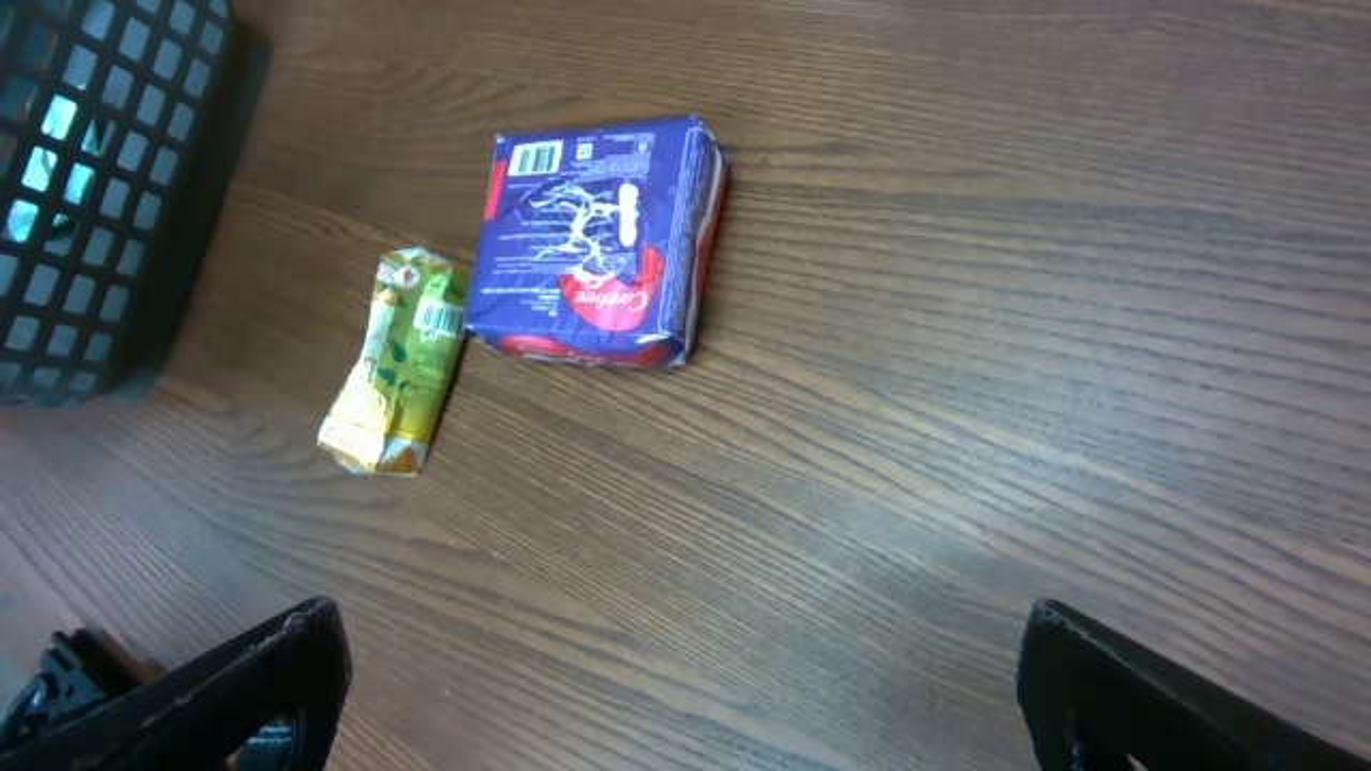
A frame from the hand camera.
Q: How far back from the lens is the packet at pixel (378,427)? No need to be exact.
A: 40 cm.
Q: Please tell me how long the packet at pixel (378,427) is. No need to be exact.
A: 13 cm.
